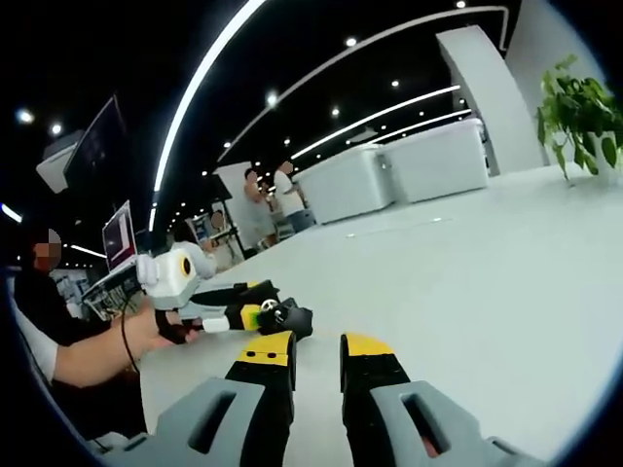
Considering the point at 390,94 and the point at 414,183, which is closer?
the point at 414,183

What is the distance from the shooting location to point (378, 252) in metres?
0.38

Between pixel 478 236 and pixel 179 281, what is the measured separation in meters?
0.43

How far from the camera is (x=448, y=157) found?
1.863 ft

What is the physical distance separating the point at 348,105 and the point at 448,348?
4.84 metres

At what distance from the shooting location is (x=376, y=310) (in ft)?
0.68

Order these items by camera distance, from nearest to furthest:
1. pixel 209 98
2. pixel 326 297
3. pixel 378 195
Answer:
pixel 326 297, pixel 378 195, pixel 209 98

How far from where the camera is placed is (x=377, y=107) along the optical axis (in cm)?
411.6

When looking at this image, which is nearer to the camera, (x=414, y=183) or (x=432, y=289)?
(x=432, y=289)

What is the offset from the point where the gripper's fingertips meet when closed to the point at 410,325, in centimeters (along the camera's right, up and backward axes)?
(7.0, -2.7, -3.3)

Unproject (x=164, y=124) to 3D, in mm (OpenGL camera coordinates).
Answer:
(-2334, 1663, -2089)

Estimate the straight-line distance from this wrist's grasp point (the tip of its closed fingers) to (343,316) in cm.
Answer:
9.8

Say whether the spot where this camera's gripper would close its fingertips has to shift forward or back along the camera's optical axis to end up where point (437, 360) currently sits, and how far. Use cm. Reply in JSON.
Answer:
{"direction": "back", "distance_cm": 2.0}

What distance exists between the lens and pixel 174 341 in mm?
213

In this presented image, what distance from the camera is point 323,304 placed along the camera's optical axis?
26.2cm

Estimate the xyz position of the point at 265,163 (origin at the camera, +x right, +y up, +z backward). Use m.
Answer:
(-1.368, 1.758, -4.780)

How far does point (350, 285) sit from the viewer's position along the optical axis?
28.9cm

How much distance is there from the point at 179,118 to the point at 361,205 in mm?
2709

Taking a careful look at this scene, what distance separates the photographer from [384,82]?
10.448 ft

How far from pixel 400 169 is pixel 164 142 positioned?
3333 mm

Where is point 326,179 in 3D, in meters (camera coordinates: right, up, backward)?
(0.028, 0.244, -0.890)

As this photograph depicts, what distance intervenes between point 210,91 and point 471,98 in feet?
11.51

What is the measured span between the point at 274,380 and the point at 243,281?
485mm

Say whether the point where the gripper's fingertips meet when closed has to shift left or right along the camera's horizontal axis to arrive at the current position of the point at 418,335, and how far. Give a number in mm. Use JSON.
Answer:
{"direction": "right", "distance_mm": 71}

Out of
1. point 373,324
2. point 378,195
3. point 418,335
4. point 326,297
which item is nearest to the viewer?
point 418,335

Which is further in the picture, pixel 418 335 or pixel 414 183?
pixel 414 183

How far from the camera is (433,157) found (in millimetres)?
600
